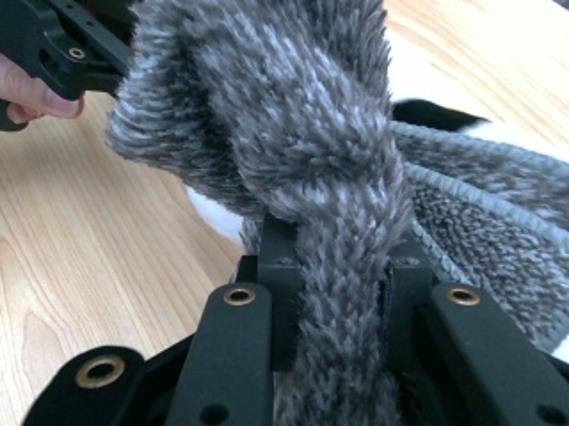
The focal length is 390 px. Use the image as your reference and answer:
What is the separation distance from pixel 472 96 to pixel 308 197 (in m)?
0.264

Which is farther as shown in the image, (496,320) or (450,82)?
(450,82)

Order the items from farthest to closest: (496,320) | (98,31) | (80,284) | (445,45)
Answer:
(445,45) > (80,284) > (98,31) > (496,320)

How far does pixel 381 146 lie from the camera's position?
3.05 inches

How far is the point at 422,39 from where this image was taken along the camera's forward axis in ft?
1.042

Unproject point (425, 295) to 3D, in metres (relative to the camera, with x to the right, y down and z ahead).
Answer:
(0.028, 0.016, 0.075)

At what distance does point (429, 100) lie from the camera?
0.288m

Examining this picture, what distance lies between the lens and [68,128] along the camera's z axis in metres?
0.297

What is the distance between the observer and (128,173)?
276mm

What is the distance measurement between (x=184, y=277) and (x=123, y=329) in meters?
0.044

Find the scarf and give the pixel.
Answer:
(294,114)

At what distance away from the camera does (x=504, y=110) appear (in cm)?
28.0

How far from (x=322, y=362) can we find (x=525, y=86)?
305mm

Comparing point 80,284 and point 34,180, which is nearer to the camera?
point 80,284

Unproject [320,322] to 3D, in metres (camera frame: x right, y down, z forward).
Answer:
(0.007, 0.022, 0.076)

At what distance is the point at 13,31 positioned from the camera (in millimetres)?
149

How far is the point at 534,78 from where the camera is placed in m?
0.292
